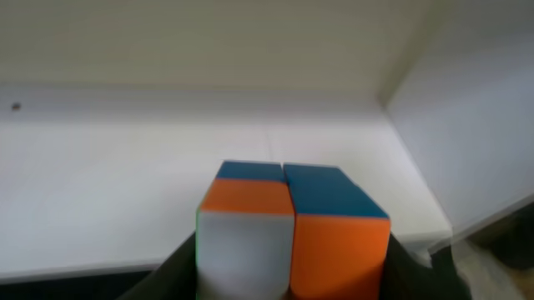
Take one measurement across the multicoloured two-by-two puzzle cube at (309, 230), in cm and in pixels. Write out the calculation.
Physical size ≈ 5.2 cm
Endpoints: (197, 230), (389, 230)
Size in the image = 389 - 197 = 192 px
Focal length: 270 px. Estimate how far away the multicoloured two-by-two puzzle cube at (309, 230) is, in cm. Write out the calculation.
Depth = focal length * physical size / size in the image = 270 * 5.2 / 192 = 7.3 cm
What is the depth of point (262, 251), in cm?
7.4
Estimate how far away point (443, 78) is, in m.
0.312
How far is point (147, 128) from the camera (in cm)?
30.0
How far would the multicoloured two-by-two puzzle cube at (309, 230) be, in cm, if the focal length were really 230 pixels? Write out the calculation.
Depth = focal length * physical size / size in the image = 230 * 5.2 / 192 = 6.2 cm
